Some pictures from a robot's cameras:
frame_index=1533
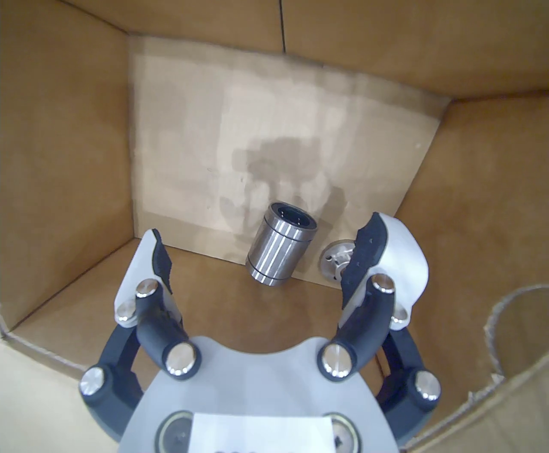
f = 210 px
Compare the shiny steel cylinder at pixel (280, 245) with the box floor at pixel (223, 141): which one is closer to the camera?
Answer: Should be the shiny steel cylinder.
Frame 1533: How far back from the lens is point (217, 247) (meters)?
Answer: That's 0.250 m.
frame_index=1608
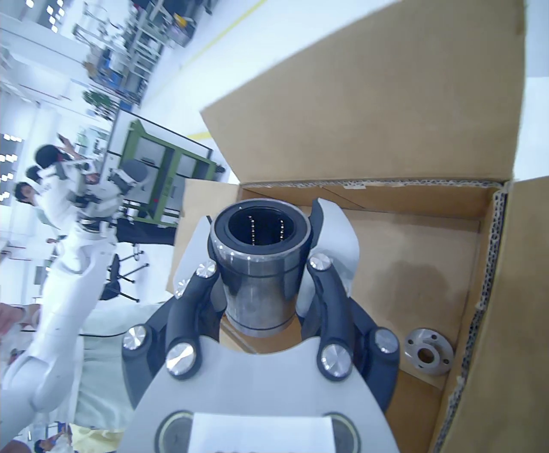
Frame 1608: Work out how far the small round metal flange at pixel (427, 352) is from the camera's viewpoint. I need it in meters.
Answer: 0.245 m.
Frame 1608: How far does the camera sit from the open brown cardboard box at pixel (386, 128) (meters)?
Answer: The camera is 0.145 m from the open brown cardboard box at pixel (386, 128).
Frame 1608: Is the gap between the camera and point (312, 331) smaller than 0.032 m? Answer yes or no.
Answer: no
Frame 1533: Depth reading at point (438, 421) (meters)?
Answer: Roughly 0.102 m from the viewpoint.
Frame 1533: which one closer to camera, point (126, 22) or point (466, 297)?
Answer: Point (466, 297) is nearer the lens.
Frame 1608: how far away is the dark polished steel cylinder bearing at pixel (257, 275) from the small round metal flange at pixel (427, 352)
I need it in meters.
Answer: roughly 0.303 m
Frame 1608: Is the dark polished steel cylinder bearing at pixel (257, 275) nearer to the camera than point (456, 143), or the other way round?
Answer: It's the dark polished steel cylinder bearing at pixel (257, 275).
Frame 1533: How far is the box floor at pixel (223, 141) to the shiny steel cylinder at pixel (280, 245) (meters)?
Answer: It's about 0.114 m.
